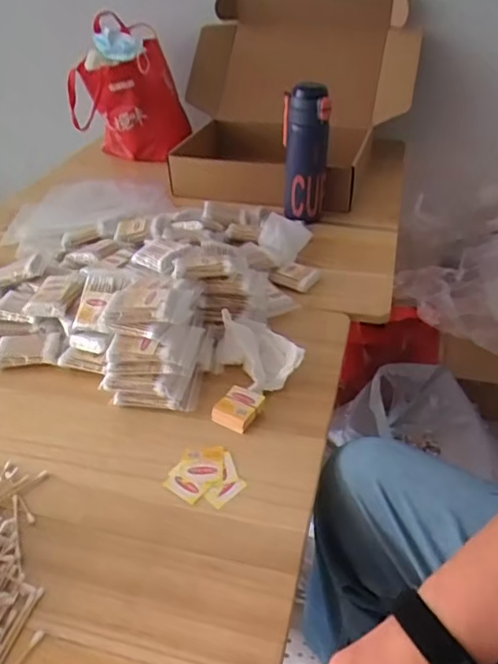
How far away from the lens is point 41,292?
72.1 centimetres

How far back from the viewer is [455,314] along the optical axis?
0.988 meters

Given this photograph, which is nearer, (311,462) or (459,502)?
(459,502)

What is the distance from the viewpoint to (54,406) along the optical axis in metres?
0.622

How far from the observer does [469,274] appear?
1029 mm

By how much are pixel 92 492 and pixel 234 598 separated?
174 mm

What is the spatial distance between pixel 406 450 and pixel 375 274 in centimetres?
33.9

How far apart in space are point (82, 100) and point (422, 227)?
774 millimetres

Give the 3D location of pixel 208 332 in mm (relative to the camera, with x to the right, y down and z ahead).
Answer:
(-51, 0, 682)

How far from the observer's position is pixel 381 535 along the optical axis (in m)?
0.504

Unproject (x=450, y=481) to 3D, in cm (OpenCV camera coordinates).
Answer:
(18.2, 13.6, 49.9)

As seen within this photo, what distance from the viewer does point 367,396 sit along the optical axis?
1047 millimetres

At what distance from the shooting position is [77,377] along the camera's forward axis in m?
0.651

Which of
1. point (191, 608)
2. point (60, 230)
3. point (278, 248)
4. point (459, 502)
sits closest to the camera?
point (191, 608)

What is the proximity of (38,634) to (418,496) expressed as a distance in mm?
331

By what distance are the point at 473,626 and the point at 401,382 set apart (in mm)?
703

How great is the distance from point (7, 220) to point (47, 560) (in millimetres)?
740

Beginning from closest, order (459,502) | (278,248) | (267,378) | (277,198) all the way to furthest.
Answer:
(459,502) → (267,378) → (278,248) → (277,198)

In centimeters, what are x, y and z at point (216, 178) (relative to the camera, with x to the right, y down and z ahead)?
(-5.9, -28.0, 100.8)

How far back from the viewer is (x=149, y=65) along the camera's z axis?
3.920 ft

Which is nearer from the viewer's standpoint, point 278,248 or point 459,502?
point 459,502

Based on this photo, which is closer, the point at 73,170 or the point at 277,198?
the point at 277,198

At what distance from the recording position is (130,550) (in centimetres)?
47.8
